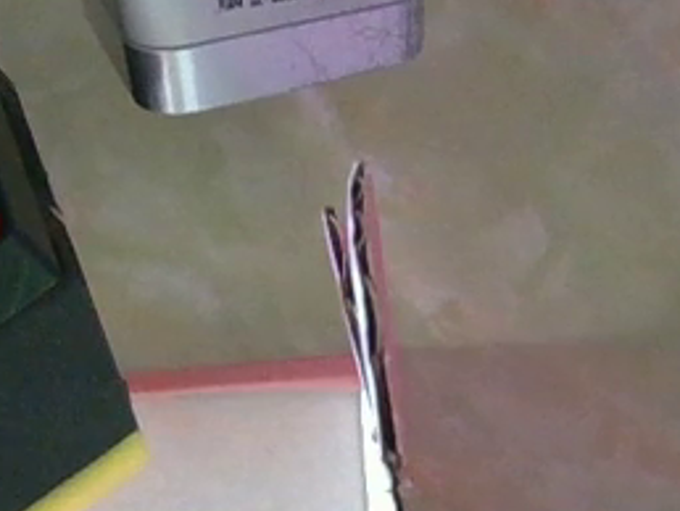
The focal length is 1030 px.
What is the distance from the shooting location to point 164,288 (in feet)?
0.79

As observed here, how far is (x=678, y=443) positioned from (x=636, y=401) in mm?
15

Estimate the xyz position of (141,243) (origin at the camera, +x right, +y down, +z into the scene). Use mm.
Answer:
(-46, -2, 242)

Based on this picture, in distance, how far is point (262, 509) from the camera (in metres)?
0.24

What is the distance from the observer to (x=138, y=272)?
242mm

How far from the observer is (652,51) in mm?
254

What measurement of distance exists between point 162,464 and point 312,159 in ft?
0.26

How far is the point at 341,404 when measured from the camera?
24.3cm

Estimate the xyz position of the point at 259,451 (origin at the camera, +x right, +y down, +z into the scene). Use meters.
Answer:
(-0.019, 0.047, 0.241)

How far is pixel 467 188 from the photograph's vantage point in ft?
0.82

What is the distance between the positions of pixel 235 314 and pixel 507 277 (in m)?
0.07

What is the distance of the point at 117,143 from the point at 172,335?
1.82 inches

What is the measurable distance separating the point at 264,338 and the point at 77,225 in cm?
5.0

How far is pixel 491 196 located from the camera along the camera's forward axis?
9.82 inches

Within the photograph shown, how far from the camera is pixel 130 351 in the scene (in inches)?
9.46

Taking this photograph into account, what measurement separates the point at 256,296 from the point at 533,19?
0.308ft

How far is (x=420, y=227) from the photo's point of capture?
0.25 meters

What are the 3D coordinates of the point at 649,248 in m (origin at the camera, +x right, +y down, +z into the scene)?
(0.076, -0.001, 0.252)
